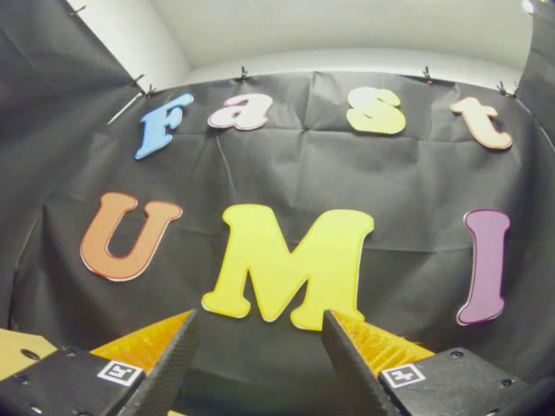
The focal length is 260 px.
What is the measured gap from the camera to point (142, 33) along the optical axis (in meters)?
1.16

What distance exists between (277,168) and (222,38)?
169.6cm

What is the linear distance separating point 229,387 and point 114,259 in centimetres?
46.1

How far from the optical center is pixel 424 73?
79.3 cm

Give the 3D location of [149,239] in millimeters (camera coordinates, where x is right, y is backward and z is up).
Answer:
(-329, -584, -95)

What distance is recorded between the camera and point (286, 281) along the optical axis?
1.612 ft

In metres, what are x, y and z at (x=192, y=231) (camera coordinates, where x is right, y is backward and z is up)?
(-0.207, -0.590, -0.068)

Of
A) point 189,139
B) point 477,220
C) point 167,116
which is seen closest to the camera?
point 477,220

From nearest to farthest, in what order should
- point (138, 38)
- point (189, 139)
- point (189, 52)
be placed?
point (189, 139) < point (138, 38) < point (189, 52)

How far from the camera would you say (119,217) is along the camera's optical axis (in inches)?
25.06

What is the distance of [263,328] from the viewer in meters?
0.44

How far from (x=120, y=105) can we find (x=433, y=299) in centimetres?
152.8

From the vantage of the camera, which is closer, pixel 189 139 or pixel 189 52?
pixel 189 139

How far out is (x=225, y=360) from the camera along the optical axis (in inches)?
15.93

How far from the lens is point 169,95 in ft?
3.39

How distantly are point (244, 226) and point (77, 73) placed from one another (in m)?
1.14

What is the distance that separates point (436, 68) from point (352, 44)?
2.193 feet

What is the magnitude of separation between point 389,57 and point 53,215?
2205 mm

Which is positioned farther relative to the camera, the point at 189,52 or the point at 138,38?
the point at 189,52

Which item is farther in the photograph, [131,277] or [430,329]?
[131,277]

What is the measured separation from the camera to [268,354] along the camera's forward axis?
408 millimetres

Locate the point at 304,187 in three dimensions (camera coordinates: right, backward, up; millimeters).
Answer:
(67, -625, 59)

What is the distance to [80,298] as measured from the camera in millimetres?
483
